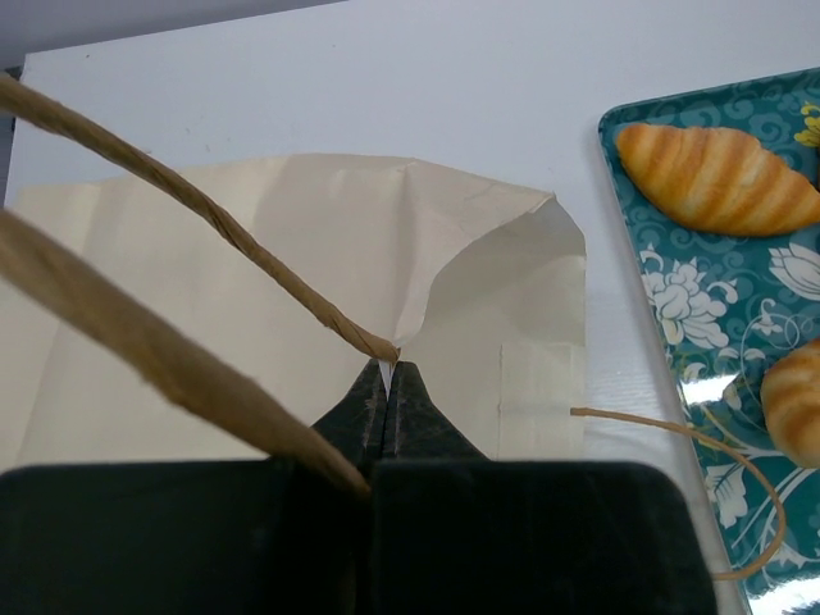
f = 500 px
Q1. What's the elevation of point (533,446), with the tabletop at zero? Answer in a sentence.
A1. It's 22 mm up.

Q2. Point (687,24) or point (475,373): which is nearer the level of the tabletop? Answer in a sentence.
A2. It's point (687,24).

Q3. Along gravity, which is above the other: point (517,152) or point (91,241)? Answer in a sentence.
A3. It's point (91,241).

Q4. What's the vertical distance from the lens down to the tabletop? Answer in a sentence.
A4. It's 347 mm up.

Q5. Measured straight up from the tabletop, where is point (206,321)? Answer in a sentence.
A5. Its height is 30 mm.

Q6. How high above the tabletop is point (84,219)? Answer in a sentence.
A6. It's 34 mm up.

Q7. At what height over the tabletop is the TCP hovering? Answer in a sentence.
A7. The tips are 200 mm up.

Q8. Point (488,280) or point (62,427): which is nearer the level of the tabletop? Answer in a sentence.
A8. Point (62,427) is lower.

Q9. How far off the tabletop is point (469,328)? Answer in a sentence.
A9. Its height is 49 mm.

